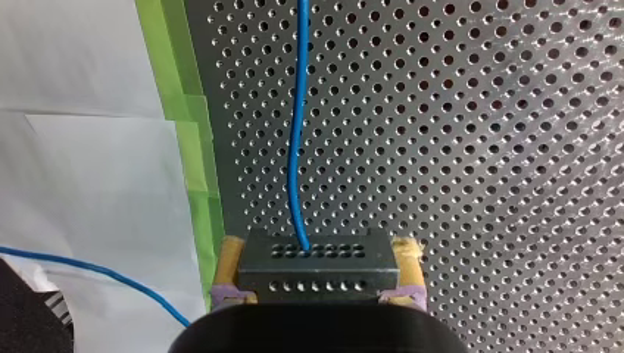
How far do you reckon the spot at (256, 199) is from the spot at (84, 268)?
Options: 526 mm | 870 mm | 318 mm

318 mm

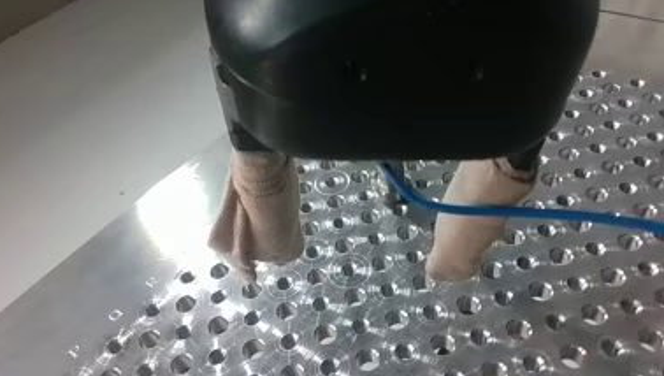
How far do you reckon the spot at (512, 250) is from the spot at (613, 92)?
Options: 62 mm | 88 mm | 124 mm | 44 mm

124 mm

